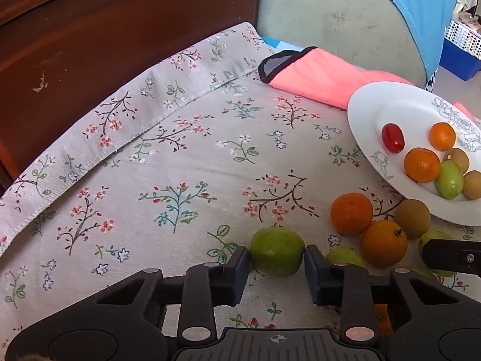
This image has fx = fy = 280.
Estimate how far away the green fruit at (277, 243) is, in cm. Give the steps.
Physical size: about 2.7 cm
Edges: (270, 275), (281, 226)
Apparent size = sqrt((281 - 270)^2 + (275 - 226)^2) = 50 px
Distance from the camera = focal length * physical size / apparent size = 280 * 2.7 / 50 = 15.1 cm
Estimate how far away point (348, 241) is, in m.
0.188
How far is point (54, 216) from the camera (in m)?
0.169
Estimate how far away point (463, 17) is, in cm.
116.8
